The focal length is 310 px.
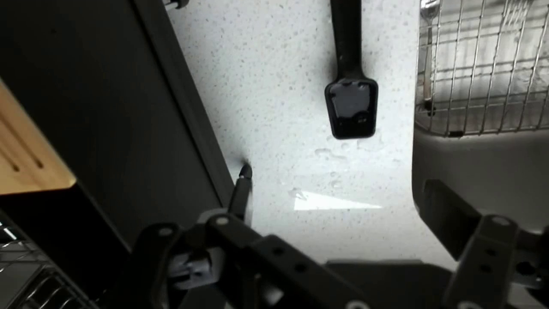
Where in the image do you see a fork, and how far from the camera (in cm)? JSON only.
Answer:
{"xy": [517, 13], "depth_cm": 41.9}

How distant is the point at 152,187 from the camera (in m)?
0.19

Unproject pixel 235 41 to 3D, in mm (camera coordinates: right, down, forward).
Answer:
(-37, -101, 279)

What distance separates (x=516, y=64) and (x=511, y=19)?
0.07 m

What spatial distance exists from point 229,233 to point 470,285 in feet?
0.23

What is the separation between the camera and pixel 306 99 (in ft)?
0.99

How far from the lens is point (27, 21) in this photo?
122 mm

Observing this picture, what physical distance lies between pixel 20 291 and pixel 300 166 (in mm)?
384

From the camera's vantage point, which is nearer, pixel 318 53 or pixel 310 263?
pixel 310 263

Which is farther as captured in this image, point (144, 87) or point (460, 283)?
point (144, 87)

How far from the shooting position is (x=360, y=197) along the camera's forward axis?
365 mm

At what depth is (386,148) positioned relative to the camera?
32.1 centimetres

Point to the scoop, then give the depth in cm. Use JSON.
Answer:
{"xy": [351, 103], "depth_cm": 27.2}

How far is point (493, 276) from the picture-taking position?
0.08 meters

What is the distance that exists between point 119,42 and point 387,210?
32.0 cm

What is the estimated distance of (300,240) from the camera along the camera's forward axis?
0.43 metres

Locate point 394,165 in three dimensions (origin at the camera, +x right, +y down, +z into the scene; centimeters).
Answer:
(12.4, 1.1, 33.2)

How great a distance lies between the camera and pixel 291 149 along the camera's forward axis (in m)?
0.34

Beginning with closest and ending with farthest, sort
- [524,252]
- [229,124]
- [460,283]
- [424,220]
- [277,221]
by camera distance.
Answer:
[460,283], [524,252], [424,220], [229,124], [277,221]
